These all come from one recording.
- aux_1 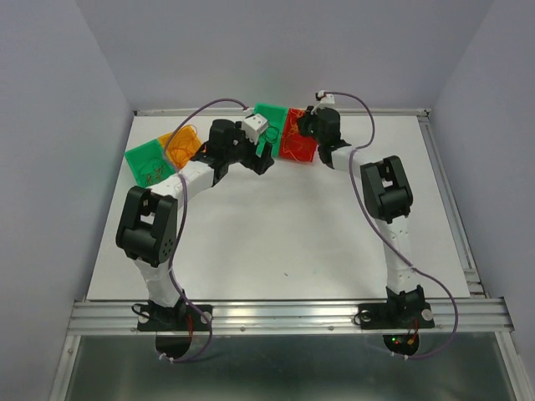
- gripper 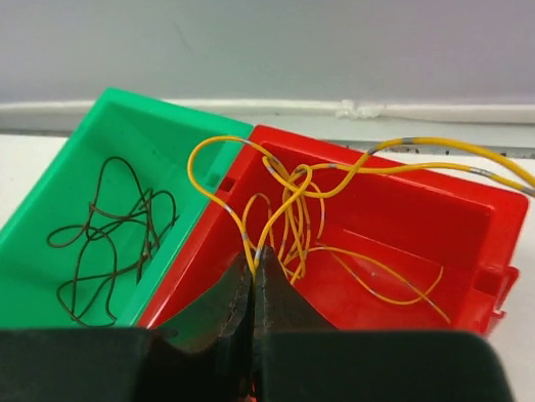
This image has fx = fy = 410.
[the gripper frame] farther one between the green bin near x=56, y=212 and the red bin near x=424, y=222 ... the green bin
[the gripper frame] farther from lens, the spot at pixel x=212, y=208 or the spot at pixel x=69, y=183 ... the spot at pixel x=69, y=183
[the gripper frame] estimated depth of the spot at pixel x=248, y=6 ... 245 mm
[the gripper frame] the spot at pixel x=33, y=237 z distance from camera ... 237 mm
